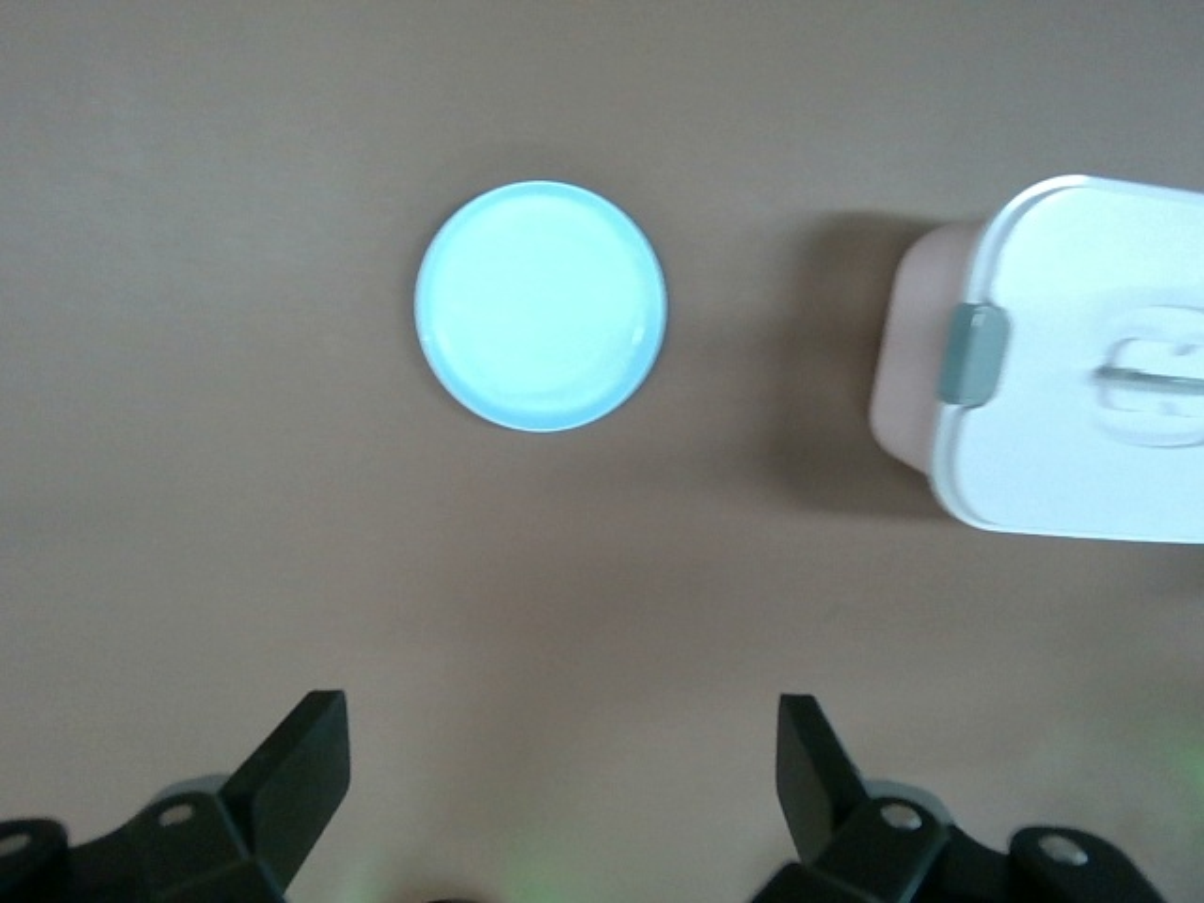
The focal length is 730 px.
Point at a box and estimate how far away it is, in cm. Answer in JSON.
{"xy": [1075, 360], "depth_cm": 48.3}
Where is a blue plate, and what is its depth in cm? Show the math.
Pixel: (540, 307)
Edges: (414, 306), (666, 306)
Size in pixels = 666 - 414 = 252 px
True size: about 19.1 cm
Distance from the camera = focal length * true size / size in pixels = 730 * 19.1 / 252 = 55.3 cm
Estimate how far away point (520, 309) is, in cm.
56.3
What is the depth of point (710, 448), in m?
0.621
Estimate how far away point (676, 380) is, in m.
0.602
